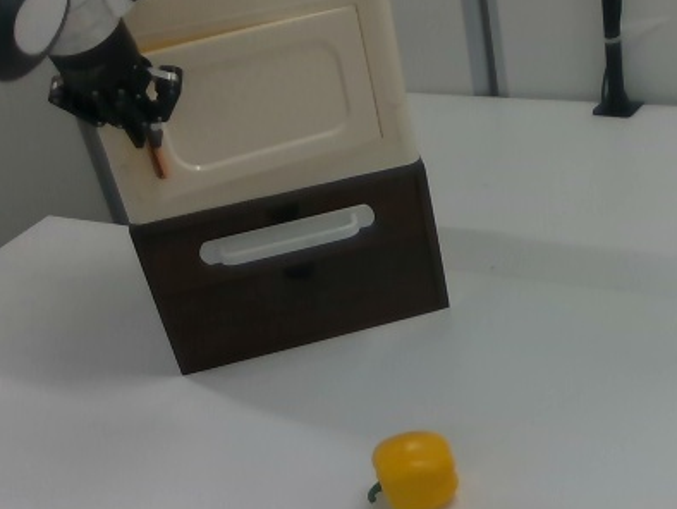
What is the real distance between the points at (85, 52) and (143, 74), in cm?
6.9
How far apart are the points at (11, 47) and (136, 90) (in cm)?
22.6
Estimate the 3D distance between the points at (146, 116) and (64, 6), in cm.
22.3
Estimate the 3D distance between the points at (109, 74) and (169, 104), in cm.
8.1
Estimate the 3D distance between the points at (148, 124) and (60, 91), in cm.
8.7
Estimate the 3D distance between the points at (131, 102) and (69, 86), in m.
0.058
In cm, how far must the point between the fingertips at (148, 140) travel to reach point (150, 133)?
2.9
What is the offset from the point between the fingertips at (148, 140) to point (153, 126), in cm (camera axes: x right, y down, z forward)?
1.5, -0.9, -3.1
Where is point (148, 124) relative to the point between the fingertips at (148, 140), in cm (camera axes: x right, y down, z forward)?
1.4, -0.8, -4.2
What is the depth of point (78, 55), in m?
0.937
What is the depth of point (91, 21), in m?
0.902
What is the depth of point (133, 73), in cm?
99.4
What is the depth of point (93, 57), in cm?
93.9
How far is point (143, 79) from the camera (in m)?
1.004
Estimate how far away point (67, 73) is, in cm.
95.7
